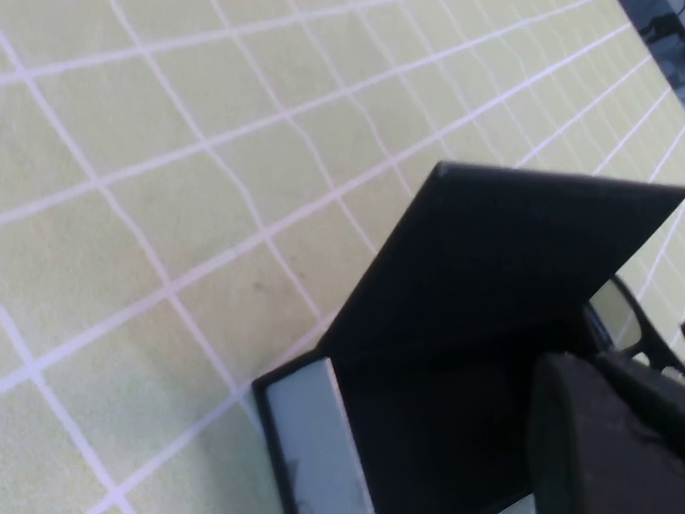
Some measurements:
Prompt: From the camera's point of view, which is nearer: pixel [162, 77] or pixel [354, 114]?
Response: pixel [162, 77]

Prompt: What's the camera's distance to pixel [355, 205] (centimetres)?
Response: 27.6 centimetres

Prompt: Under 10 centimetres from the camera, pixel [423, 277]?
Response: no

